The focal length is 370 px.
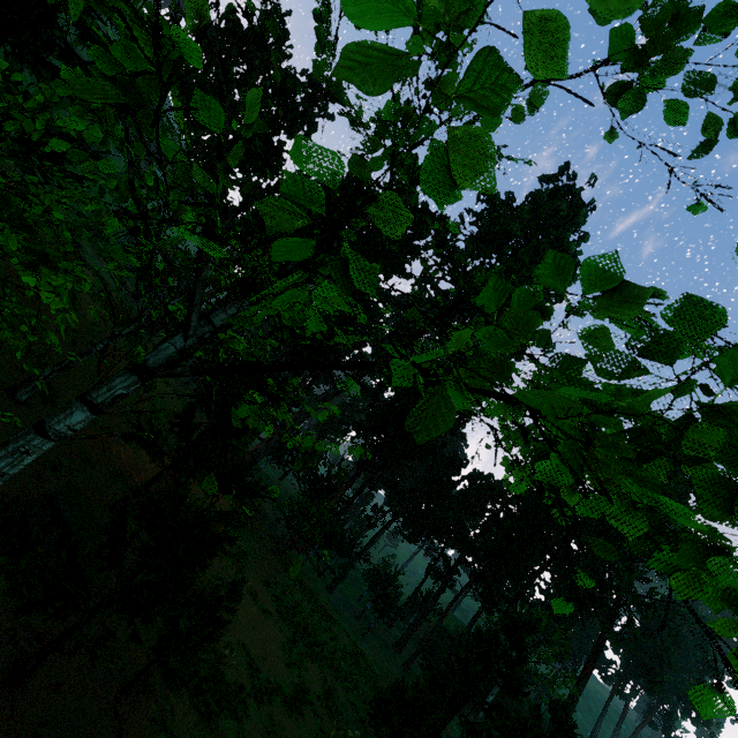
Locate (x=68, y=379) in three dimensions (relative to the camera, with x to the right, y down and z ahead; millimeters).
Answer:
(-15925, 581, 19562)

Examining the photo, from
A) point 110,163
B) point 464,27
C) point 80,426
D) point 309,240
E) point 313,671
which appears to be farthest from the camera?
point 313,671

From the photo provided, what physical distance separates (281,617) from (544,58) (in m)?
27.8

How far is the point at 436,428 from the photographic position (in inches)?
79.8

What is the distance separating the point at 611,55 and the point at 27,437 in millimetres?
7140

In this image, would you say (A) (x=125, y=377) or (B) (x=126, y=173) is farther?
(B) (x=126, y=173)

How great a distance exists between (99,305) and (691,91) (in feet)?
95.7

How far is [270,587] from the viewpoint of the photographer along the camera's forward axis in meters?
25.0

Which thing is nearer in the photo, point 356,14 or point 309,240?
point 356,14

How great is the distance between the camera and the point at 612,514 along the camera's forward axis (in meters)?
2.11

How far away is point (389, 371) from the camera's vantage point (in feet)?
13.3

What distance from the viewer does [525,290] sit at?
2.97 metres

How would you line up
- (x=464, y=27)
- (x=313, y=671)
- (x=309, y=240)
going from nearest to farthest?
(x=309, y=240)
(x=464, y=27)
(x=313, y=671)

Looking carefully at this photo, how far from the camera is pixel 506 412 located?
400 cm

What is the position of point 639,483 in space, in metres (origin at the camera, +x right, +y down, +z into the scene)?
(1.36, 0.58, 1.86)

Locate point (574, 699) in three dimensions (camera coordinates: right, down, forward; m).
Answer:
(25.54, 40.99, 45.78)

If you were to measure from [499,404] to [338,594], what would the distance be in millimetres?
53667

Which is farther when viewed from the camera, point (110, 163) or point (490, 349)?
point (110, 163)

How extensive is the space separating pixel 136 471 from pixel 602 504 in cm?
2312

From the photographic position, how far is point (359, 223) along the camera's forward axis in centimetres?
466

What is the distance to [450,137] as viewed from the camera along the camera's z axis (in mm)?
1192

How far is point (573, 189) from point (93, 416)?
55410 mm

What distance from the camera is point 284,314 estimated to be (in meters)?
7.13
